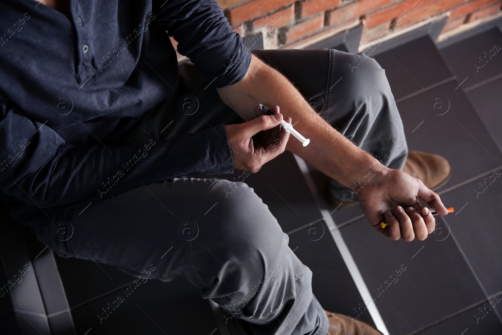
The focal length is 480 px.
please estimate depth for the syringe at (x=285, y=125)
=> 734 mm
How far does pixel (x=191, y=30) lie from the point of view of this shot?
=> 739 mm
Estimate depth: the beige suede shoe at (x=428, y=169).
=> 1011 mm
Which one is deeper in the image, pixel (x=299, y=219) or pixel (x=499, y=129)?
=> pixel (x=499, y=129)
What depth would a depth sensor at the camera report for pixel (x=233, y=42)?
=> 749 mm
